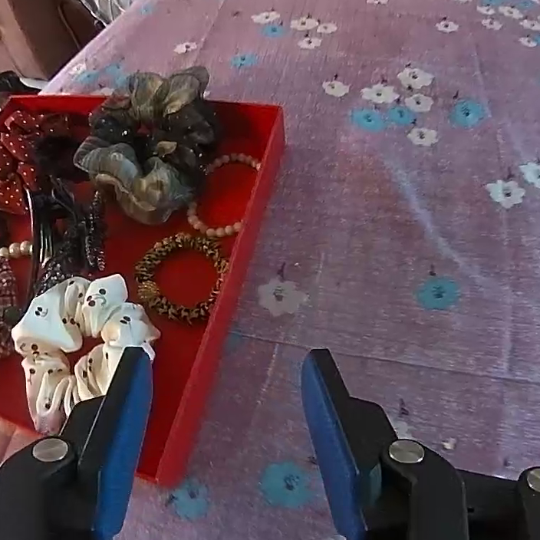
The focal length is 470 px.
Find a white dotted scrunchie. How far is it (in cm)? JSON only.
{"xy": [75, 341], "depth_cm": 23.5}
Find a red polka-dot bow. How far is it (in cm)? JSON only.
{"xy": [6, 165], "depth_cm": 32.4}
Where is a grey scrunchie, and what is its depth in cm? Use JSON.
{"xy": [148, 142], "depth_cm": 29.1}
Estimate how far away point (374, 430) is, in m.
0.083
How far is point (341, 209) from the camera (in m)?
0.286
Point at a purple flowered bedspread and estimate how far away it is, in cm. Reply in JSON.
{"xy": [501, 184], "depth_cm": 27.1}
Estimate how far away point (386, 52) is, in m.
0.367
